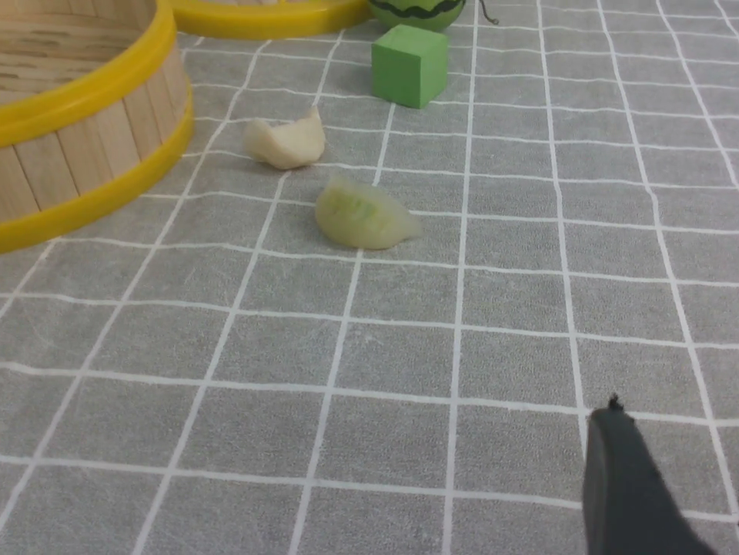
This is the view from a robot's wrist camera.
(1) If a person has spotted the pale dumpling located at (286, 145), is looking leftward in the picture the right advice for finding the green cube located at (409, 52)?
Solution: No.
(2) A horizontal scan of the image sees the pale dumpling located at (286, 145) before the green cube located at (409, 52). At which edge, left or right, does the scan finish?
Solution: Right.
(3) With y measured downward from the top of the image, whose center has the lower y number, the green cube located at (409, 52) or the yellow-green dumpling located at (365, 220)?
Solution: The green cube.
